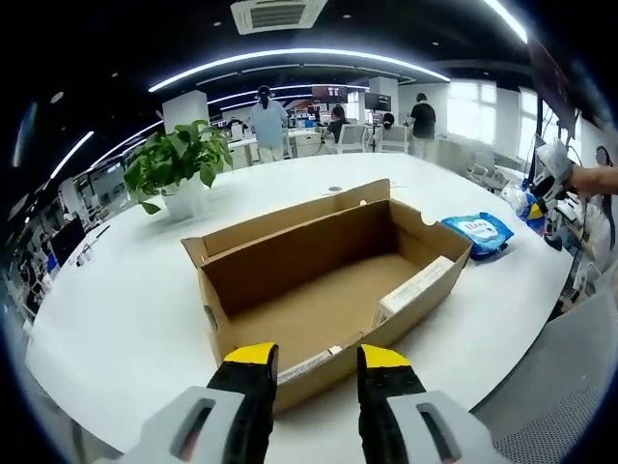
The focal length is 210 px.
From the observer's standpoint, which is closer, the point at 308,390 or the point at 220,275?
the point at 308,390

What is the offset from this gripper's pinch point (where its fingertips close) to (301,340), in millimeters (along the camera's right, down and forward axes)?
(-17, 53, 94)

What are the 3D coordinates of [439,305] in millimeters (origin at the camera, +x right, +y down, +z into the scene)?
(169, 76, 239)

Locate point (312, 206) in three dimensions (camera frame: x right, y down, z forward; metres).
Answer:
(-0.012, -0.094, 0.419)

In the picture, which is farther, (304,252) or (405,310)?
(304,252)

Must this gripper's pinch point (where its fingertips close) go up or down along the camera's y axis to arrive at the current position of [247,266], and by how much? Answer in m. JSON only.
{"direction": "up", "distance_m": 0.032}

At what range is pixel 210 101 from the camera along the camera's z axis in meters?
4.00

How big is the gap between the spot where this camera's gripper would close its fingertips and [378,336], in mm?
64

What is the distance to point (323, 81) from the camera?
13.918 feet

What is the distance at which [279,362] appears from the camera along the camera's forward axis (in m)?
0.20

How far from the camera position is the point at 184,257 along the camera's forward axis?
369 mm

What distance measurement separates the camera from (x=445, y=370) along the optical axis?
0.17 meters

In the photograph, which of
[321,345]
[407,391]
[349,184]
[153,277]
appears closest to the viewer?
[407,391]

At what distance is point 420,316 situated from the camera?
0.21 meters

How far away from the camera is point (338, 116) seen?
2291 mm

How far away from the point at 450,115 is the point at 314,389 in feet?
16.80

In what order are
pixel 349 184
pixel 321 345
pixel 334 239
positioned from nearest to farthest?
pixel 321 345 < pixel 334 239 < pixel 349 184

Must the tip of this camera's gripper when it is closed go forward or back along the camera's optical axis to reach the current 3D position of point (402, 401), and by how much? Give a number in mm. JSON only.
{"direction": "back", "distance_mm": 69}

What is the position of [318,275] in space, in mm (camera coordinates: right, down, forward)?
(0, 35, 303)

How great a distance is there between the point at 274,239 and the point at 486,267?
1.224 ft

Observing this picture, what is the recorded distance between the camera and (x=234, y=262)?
0.727ft

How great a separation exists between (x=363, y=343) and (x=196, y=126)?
1.942 feet

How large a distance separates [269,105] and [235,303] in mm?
2729

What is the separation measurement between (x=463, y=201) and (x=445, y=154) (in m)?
3.82

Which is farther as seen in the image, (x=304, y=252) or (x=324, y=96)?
(x=324, y=96)

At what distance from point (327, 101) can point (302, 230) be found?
3176 millimetres

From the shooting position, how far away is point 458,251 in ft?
0.73
